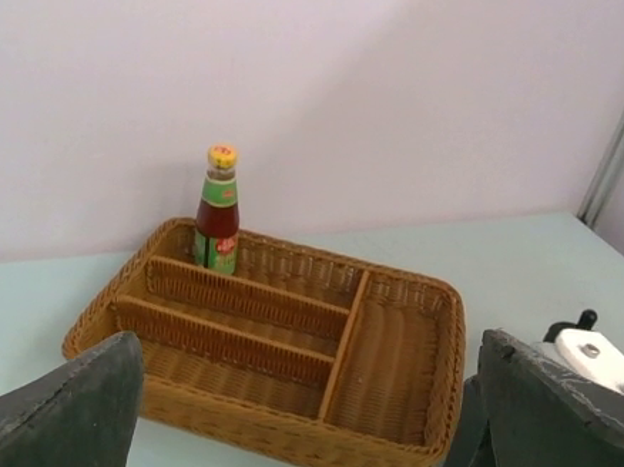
measured fingertip distance to the tray at pixel (422,460): 45 centimetres
